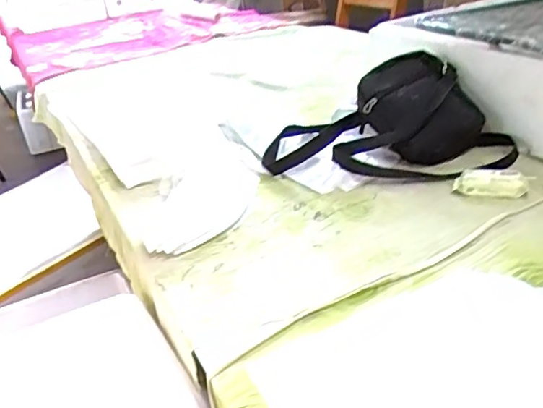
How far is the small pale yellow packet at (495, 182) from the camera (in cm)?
74.2
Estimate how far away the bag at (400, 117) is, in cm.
85.9
